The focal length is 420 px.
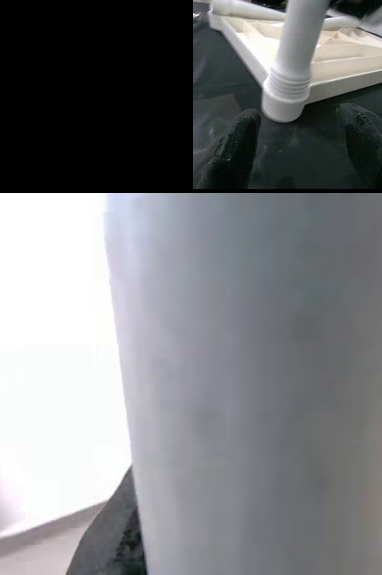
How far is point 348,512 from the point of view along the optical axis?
4.8 cm

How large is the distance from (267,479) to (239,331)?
0.71 inches

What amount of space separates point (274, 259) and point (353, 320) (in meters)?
0.01

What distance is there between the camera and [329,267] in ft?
0.13

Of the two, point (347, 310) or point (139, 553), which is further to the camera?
point (139, 553)

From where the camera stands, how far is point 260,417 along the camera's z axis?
46 millimetres

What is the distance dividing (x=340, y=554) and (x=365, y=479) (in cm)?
1.2

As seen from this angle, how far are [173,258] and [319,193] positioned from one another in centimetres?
1.6

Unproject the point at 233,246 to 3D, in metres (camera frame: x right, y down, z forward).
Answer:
(0.004, -0.014, 0.041)

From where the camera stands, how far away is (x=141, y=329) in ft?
0.17

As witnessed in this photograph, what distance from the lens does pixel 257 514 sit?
0.05 meters

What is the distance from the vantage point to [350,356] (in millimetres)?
42

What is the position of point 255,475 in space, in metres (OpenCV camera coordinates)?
(0.008, 0.011, 0.049)

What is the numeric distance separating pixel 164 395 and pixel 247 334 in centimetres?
1.4

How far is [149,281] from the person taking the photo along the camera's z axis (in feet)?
0.16

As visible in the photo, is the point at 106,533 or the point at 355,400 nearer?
the point at 355,400

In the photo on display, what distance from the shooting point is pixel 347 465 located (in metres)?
0.05

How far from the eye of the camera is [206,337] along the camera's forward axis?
0.149 feet

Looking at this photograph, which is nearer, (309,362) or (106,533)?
(309,362)

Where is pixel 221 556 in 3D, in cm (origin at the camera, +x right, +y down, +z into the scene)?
(0.4, 2.3, 5.5)
